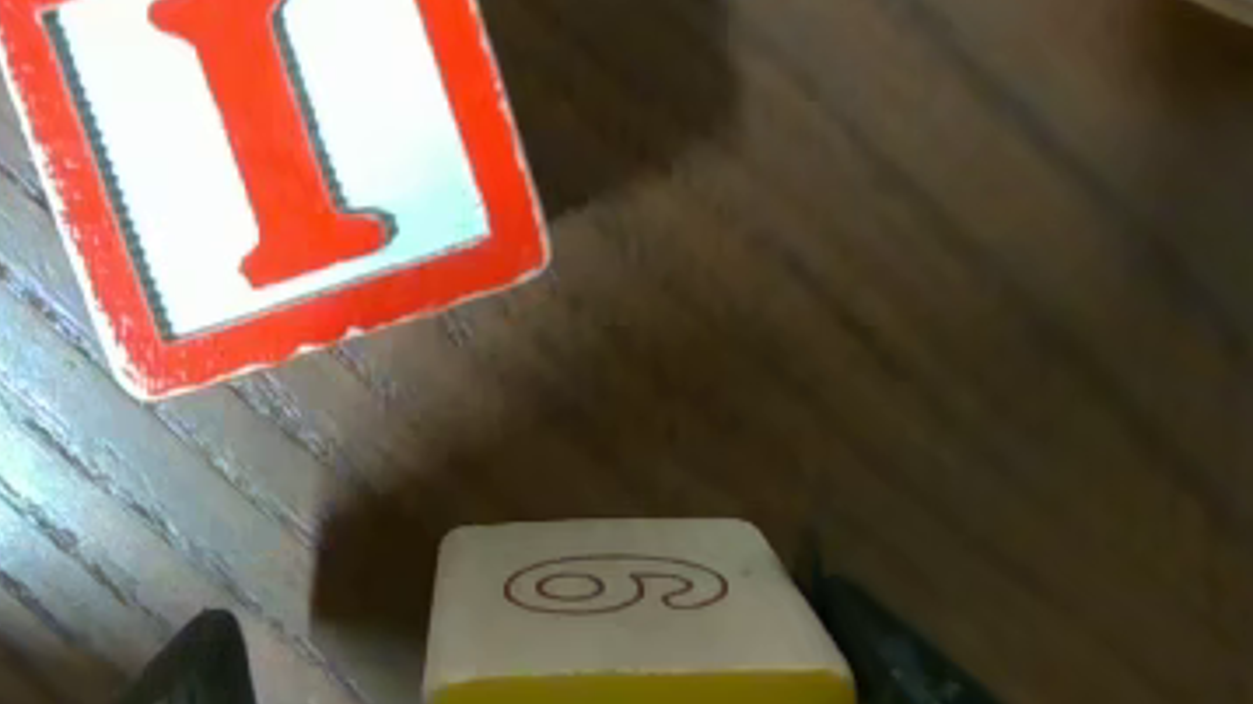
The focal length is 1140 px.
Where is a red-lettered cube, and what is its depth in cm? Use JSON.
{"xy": [243, 43], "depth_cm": 7.1}
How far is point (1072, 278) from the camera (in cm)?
10.4
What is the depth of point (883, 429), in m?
0.106
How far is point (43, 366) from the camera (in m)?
0.104
